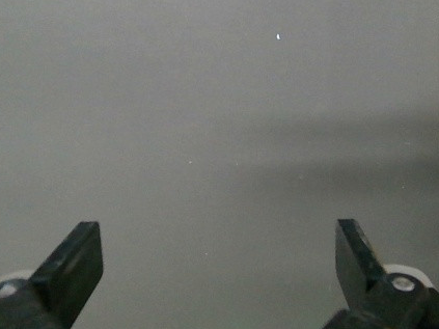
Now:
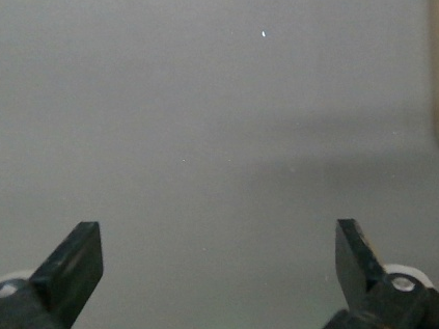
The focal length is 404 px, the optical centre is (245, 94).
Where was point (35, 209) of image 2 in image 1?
[36, 205]
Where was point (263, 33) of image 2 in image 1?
[277, 36]
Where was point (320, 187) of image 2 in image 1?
[328, 195]
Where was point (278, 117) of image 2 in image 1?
[289, 122]
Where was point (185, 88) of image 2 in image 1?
[195, 89]
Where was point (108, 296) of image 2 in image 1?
[106, 297]
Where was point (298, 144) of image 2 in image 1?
[308, 151]
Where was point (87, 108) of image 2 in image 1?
[94, 104]
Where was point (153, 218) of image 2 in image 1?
[156, 220]
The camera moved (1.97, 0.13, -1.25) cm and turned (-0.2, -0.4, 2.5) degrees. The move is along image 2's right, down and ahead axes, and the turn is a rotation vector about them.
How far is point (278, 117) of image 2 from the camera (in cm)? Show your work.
In image 1: (289, 122)
Lens distortion: small
With the camera's turn undone = (289, 122) rotated by (0.2, 0.4, -2.5) degrees = (293, 119)
Shift in x = 293 - 278 = 15 px
Pixels from centre = 293 - 245 = 48 px
Depth = (focal length * move right - pixels from centre * move ahead) / shift = (404 * 1.97 - 48 * (-1.25)) / 15 = (795.88 - (-60)) / 15 = 855.88 / 15 = 57.1 cm
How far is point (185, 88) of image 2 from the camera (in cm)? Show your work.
In image 1: (195, 89)
Lens distortion: small
With the camera's turn undone = (195, 89) rotated by (0.2, 0.4, -2.5) degrees = (198, 90)
Shift in x = 198 - 185 = 13 px
Pixels from centre = 198 - 245 = -47 px
Depth = (focal length * move right - pixels from centre * move ahead) / shift = (404 * 1.97 - (-47) * (-1.25)) / 13 = (795.88 - 58.75) / 13 = 737.13 / 13 = 56.7 cm
